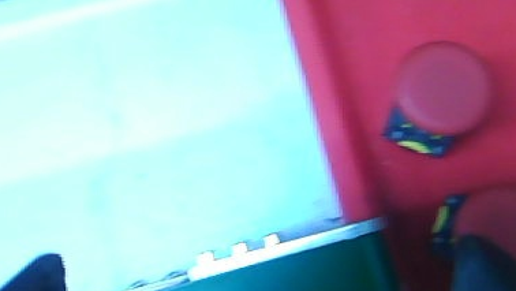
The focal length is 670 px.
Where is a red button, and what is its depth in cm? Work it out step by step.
Location: (444, 85)
Edges: (397, 88), (490, 88)
Size in the image = 490 − 397 = 93 px
Real size ≈ 3.5 cm
Distance from the camera = focal length × real size ÷ size in the image = 670 × 3.5 ÷ 93 = 25.2 cm
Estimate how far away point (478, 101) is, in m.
0.255
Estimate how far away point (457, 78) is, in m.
0.257
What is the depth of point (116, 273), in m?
0.336
